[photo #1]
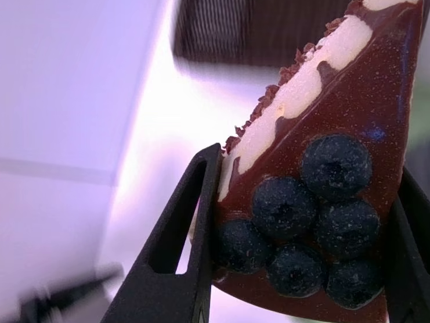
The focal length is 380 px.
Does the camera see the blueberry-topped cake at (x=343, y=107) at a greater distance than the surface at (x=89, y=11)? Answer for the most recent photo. No.
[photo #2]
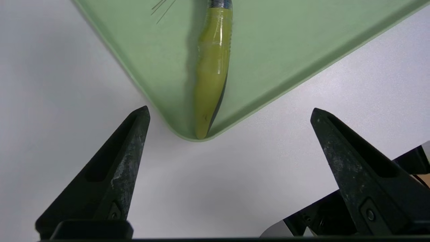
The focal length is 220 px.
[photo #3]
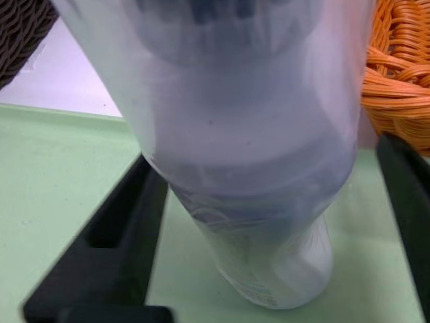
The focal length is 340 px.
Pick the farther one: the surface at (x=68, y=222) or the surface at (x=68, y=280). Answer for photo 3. The surface at (x=68, y=222).
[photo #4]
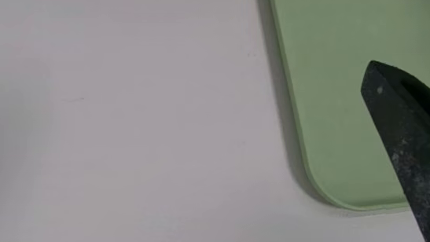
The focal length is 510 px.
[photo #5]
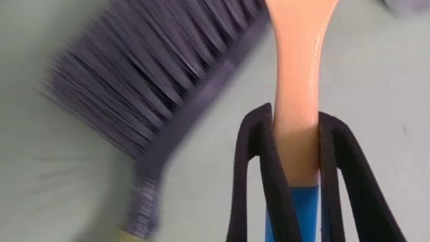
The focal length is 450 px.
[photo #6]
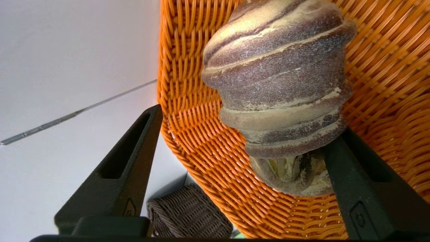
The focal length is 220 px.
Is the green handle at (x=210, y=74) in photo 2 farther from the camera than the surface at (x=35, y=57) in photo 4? No.
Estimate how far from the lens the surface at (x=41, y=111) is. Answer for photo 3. 23.8 centimetres.
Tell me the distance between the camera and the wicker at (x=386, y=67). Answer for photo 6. 13.8 centimetres.
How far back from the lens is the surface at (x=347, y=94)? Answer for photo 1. 8.5 centimetres.
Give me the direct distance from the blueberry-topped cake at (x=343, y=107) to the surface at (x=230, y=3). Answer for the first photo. 46.2 centimetres.
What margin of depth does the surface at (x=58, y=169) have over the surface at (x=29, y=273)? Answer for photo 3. 3.3 centimetres.
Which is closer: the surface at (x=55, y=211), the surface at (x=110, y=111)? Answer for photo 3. The surface at (x=55, y=211).
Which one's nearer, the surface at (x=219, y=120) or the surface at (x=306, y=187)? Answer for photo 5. The surface at (x=306, y=187).
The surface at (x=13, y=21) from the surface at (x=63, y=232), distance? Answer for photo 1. 34.5 centimetres.
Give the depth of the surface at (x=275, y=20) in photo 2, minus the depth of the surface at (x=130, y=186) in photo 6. 12.5 centimetres.
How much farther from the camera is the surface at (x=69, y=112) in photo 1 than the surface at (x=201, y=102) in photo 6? 40.6 centimetres.
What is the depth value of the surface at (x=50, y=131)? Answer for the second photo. 22.6 centimetres.
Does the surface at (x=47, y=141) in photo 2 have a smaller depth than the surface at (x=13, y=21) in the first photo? Yes.
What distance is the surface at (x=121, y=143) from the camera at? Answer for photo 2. 9.2 centimetres.
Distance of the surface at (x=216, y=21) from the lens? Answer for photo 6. 17.3 centimetres.
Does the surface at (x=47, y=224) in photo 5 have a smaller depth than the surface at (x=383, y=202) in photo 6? No.
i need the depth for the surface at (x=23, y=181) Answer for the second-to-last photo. 25.4 centimetres.
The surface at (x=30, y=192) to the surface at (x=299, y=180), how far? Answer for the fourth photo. 18.1 centimetres.
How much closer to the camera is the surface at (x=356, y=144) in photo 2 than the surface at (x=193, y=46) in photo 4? 28.1 centimetres.
